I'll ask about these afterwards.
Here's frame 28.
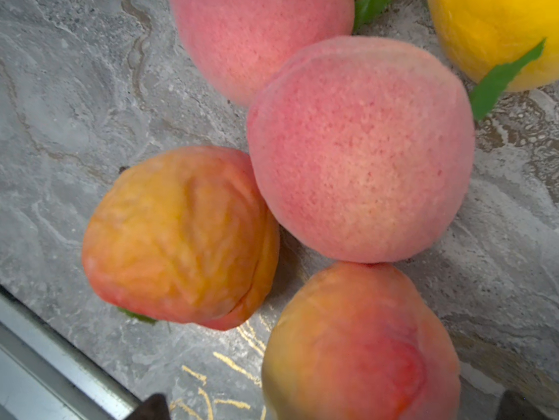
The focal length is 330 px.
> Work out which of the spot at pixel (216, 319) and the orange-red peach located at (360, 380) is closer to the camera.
The orange-red peach located at (360, 380), I think.
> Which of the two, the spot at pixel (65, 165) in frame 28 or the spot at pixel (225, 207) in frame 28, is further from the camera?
the spot at pixel (65, 165) in frame 28
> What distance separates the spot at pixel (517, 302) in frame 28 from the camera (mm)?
Close to 134 millimetres.
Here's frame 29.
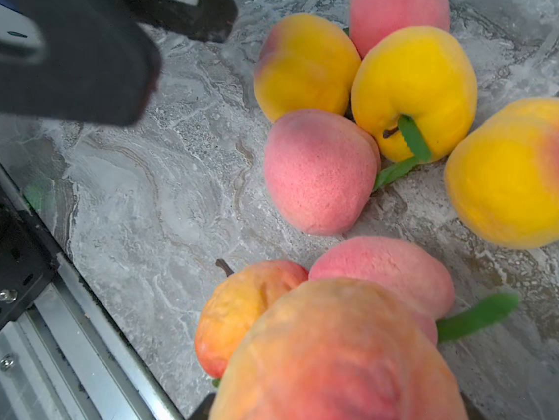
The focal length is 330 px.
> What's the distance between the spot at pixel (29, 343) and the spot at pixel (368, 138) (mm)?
Estimated: 314 millimetres.
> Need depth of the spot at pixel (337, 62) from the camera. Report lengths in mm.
It's about 231 millimetres away.
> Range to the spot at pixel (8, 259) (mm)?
349 millimetres.
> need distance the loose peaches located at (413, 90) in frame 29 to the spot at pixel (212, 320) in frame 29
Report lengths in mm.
My estimate is 163 millimetres.
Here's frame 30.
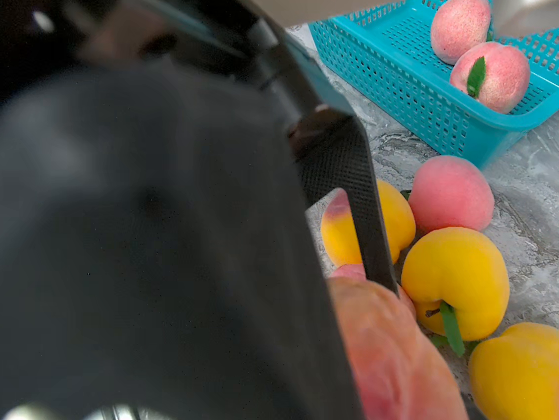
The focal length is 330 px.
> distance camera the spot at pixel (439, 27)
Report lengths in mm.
Somewhere near 402 millimetres.
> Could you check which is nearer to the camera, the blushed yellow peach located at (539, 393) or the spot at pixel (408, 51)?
That's the blushed yellow peach located at (539, 393).
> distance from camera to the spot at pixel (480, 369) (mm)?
Depth: 201 millimetres.
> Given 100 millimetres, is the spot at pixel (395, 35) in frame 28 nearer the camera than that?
no
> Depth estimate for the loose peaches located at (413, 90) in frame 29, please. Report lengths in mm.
I'd estimate 184 millimetres.
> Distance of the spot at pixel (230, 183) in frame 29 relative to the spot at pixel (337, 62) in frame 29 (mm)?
approx 130 millimetres
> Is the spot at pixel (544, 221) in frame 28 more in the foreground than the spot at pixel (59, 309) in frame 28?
yes
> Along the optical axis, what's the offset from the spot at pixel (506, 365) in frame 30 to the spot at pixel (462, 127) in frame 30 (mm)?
It's 106 millimetres deeper.
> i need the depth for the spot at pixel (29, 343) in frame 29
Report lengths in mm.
About 311 millimetres from the camera.
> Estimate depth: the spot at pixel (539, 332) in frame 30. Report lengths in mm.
Somewhere near 191 millimetres.
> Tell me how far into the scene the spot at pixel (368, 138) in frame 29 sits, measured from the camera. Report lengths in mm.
It's roughly 208 millimetres from the lens.
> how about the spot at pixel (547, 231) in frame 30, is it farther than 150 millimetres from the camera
yes
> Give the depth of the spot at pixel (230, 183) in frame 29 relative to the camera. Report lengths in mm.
Maybe 301 millimetres.
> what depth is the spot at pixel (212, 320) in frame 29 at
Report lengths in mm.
Depth: 181 millimetres.
